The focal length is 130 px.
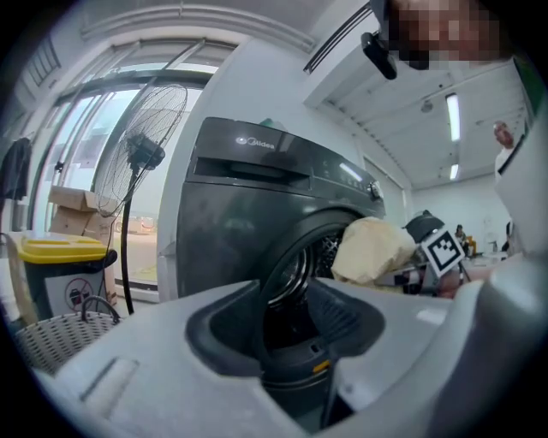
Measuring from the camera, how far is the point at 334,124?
1.693 metres

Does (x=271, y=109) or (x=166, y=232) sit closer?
(x=166, y=232)

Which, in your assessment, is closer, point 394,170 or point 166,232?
point 166,232

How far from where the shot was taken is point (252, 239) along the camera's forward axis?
7.02 inches

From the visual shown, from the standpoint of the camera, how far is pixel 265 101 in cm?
114.0

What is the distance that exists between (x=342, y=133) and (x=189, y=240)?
7.971ft

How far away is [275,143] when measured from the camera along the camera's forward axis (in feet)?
0.709

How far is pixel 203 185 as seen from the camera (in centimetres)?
16.2

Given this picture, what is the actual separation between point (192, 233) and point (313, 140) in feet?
5.353

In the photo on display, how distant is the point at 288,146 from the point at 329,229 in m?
0.182

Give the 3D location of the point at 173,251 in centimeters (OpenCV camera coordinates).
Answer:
(-56.6, 18.9, 57.0)

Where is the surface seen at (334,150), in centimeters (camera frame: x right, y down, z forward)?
(75.1, -90.6, 155.8)

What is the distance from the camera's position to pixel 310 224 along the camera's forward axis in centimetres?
22.8

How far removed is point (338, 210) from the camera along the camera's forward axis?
0.267 meters

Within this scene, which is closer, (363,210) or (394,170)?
(363,210)

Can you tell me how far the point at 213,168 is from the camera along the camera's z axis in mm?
175

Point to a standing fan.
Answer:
(140, 155)

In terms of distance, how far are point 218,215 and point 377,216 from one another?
43.6cm
